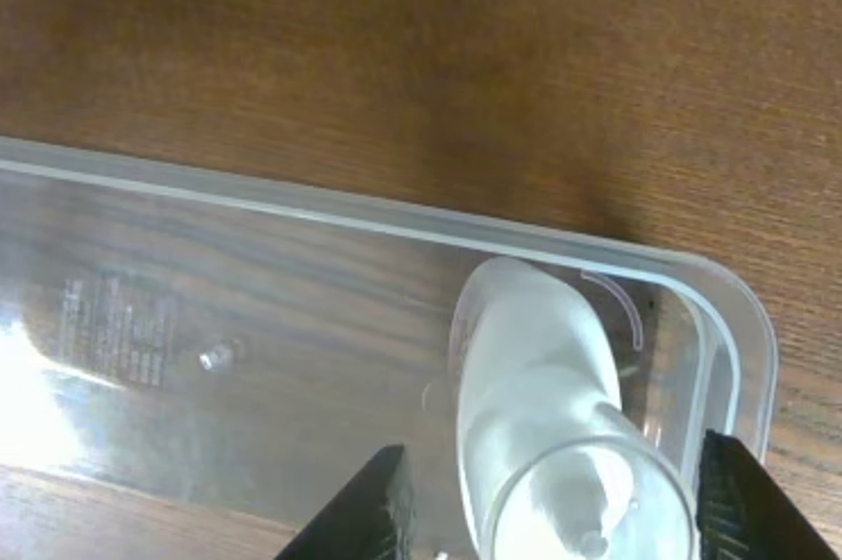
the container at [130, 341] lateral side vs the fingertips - left
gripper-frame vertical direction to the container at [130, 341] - down
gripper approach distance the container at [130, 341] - 14.6 cm
